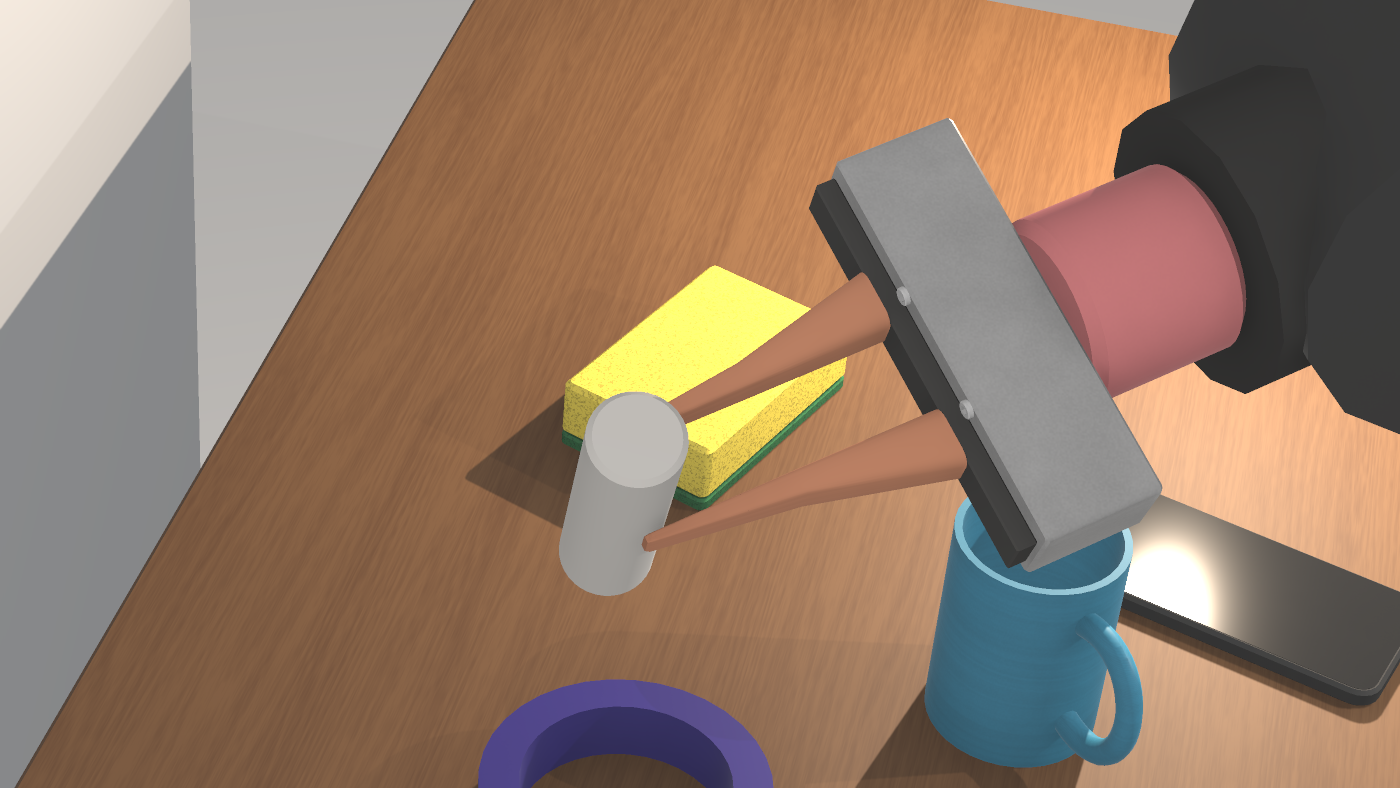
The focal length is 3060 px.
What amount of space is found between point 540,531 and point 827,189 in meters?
0.455

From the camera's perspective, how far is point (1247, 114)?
30.78 inches

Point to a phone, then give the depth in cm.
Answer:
(1264, 602), 121.1 cm

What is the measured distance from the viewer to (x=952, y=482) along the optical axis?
126.8 cm

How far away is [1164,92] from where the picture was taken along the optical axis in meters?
1.526

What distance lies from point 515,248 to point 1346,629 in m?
0.410

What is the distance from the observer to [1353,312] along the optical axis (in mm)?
777

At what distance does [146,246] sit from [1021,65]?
51.6 centimetres

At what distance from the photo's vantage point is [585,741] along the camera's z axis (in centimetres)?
111.8

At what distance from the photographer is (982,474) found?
0.764 metres

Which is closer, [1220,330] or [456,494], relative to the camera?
[1220,330]

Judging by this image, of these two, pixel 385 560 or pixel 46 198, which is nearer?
pixel 385 560

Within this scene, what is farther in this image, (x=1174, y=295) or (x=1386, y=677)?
(x=1386, y=677)

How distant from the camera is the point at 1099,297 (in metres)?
0.767

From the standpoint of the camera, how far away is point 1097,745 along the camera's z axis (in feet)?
3.630

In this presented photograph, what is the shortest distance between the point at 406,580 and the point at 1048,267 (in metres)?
0.474

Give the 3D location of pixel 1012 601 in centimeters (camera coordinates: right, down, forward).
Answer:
(11.1, 7.4, 109.1)

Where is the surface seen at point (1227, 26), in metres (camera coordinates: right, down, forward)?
(0.142, -0.099, 0.825)
